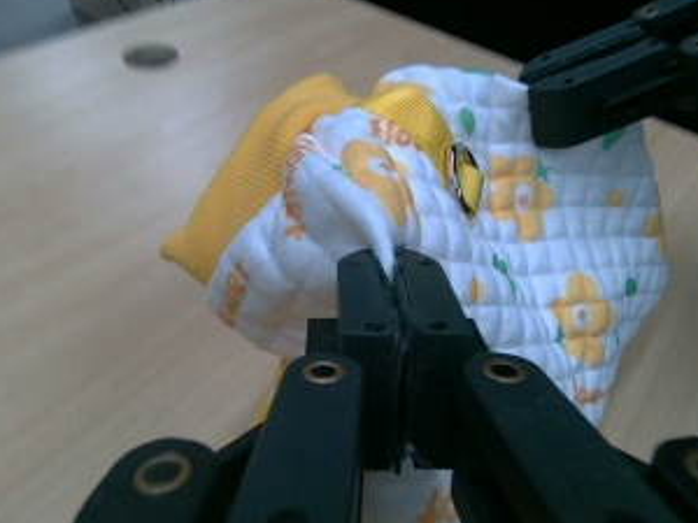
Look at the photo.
Input: What's the distance to the point at 47,426 from the camera position? Reply in plain English.
Output: Along the camera's viewing axis, the point at 47,426 is 217 mm out.
Input: How far does the point at 482,208 lie from the point of view of this shot? Reply in plain English.
Output: Along the camera's viewing axis, the point at 482,208 is 167 mm out.
Input: depth from camera for the point at 361,115
Reply in plain English.
Output: The distance from the camera to the point at 361,115 is 133 mm.
Input: depth from camera for the point at 610,117
Reply in plain English.
Output: As far as I can tell, the point at 610,117 is 163 mm from the camera.
Input: Along the viewing direction, how far away is the point at 124,133? Reply in plain English.
Output: As far as I can tell, the point at 124,133 is 366 mm from the camera.
Input: Estimate how far from the lens the point at 399,370 is. Reply in plain English.
Output: Seen from the camera, the point at 399,370 lies at a depth of 79 mm.
Input: Measure the straight-line distance from the point at 482,208 to the point at 610,117. Reply in plain English.
Output: The actual distance between the point at 482,208 and the point at 610,117 is close to 49 mm.
Input: Where along the depth axis is the point at 608,103, counting from the camera? Reply in plain English.
Output: The camera is separated from the point at 608,103 by 160 mm.
